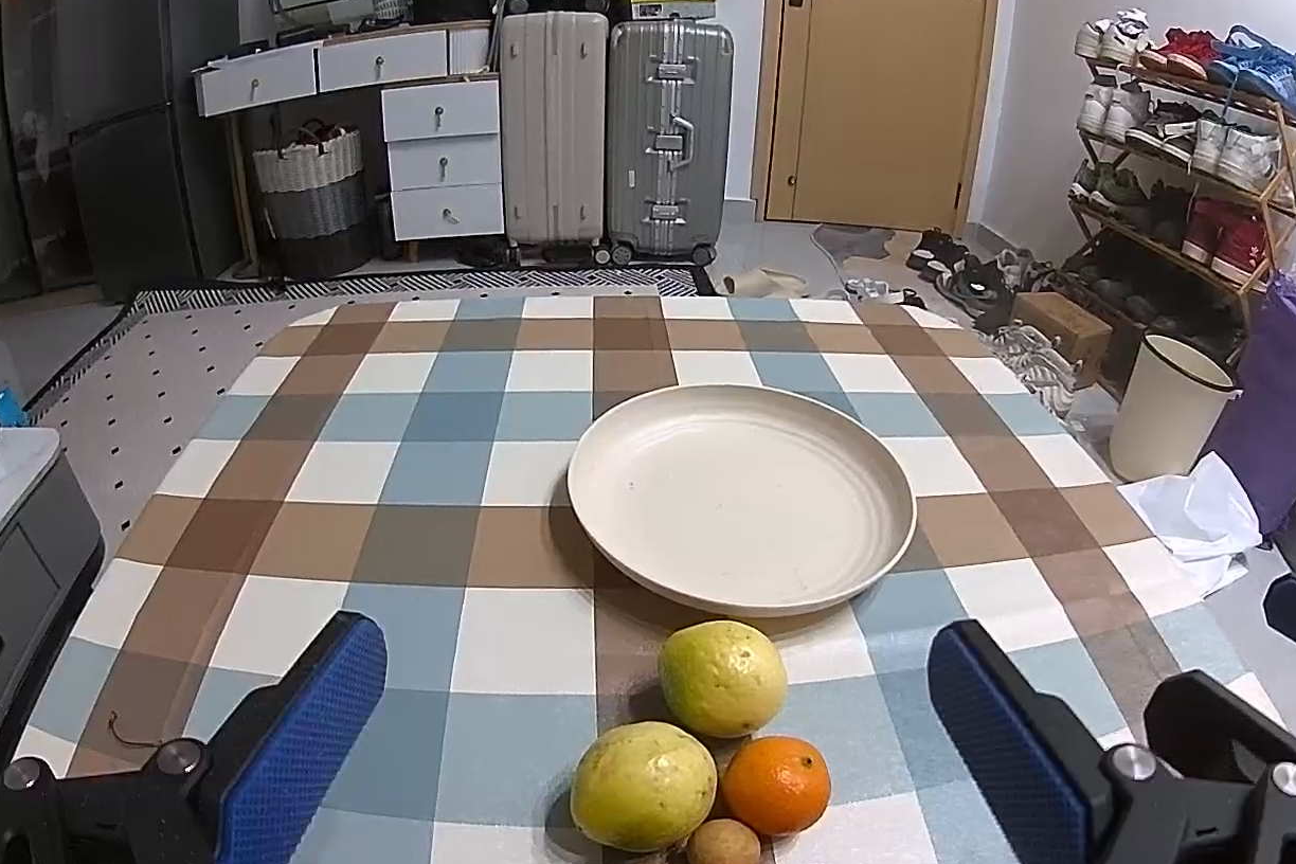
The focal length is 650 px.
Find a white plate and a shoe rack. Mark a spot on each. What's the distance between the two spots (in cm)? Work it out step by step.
White plate: pixel (735, 500), depth ≈ 43.4 cm
Shoe rack: pixel (1158, 79), depth ≈ 121.8 cm
Offset in the image plane ≈ 170.5 cm
Depth offset = 121.8 − 43.4 = 78.4 cm
Straight-line distance = √(offset in the image plane² + depth offset²) = √(170.5² + 78.4²) = 187.7 cm
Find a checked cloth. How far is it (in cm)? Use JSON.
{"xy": [382, 462], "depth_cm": 45.4}
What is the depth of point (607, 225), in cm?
215.6
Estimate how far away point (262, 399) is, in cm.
51.4
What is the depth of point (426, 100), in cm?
182.0
